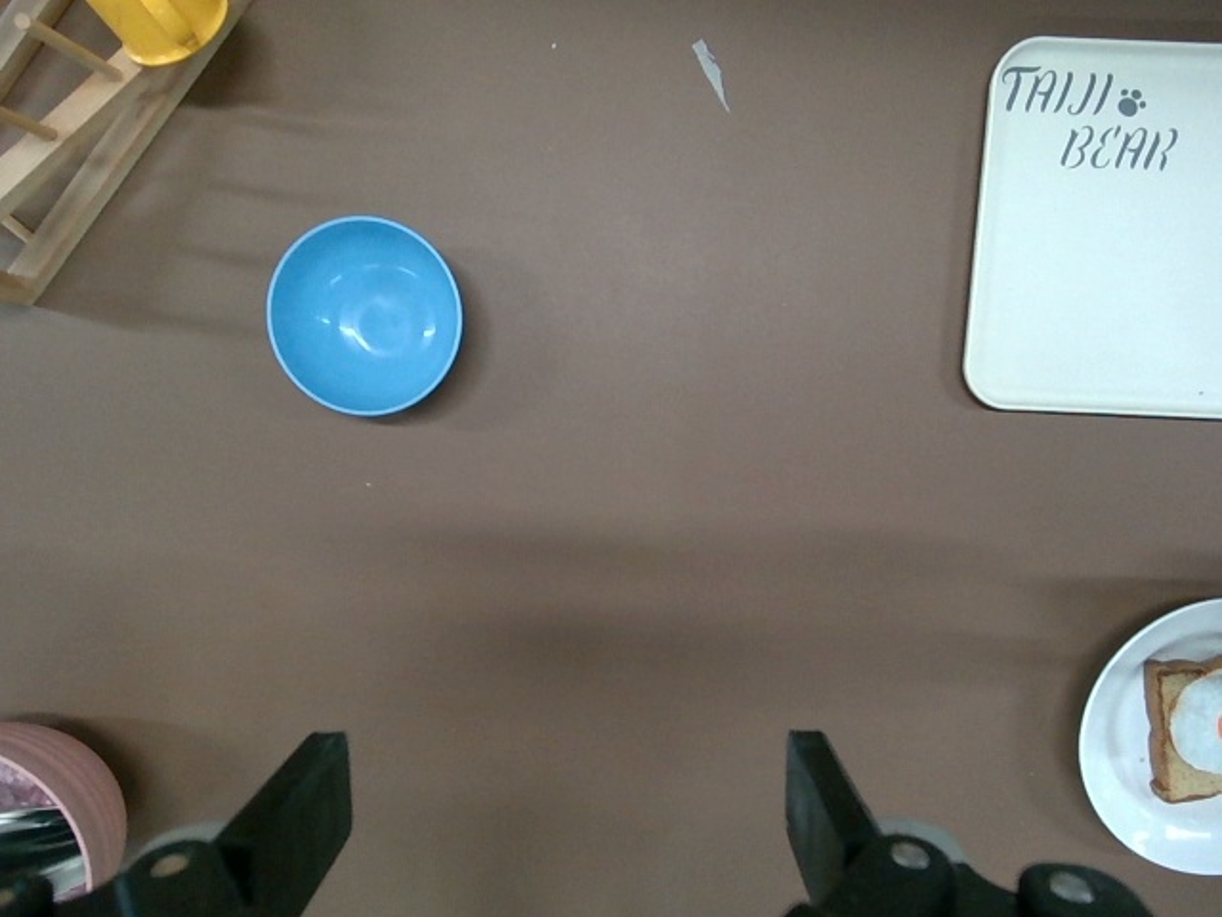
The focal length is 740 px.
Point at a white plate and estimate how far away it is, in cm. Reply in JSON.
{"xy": [1096, 268], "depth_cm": 54.7}
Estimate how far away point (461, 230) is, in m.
0.55
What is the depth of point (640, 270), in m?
0.55
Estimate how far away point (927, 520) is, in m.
0.57
